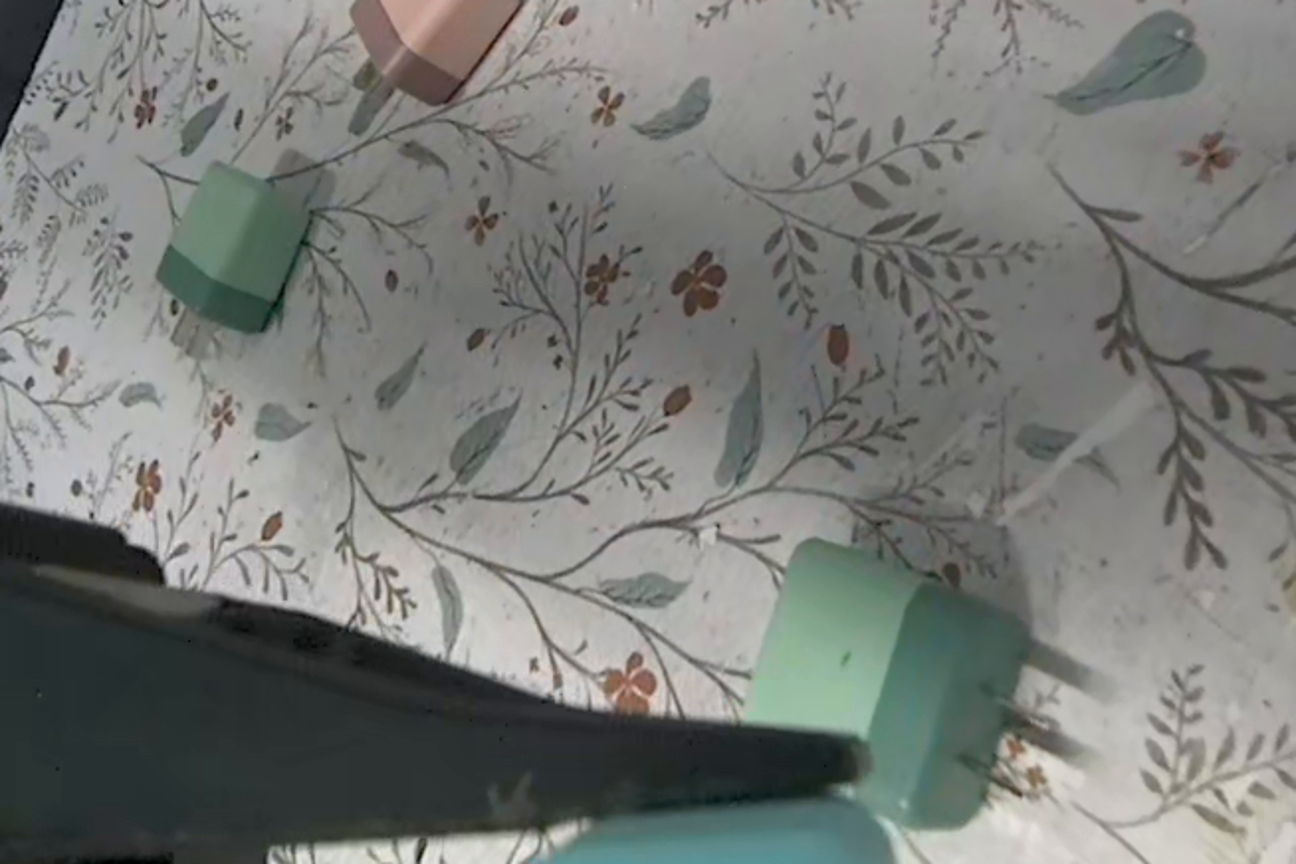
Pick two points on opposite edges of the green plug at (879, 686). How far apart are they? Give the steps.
Actual size ≈ 5.0 cm
Edges: (763, 648), (1003, 728)
Size in the image = √((1003 − 763)² + (728 − 648)²) = 253 px
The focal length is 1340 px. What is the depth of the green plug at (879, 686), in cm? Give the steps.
Depth = focal length × actual size / size in the image = 1340 × 5.0 / 253 = 26.5 cm
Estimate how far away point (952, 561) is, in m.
0.284
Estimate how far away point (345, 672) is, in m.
0.105
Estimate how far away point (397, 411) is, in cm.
41.2
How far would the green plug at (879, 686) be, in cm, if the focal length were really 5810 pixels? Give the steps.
Depth = focal length × actual size / size in the image = 5810 × 5.0 / 253 = 114.8 cm
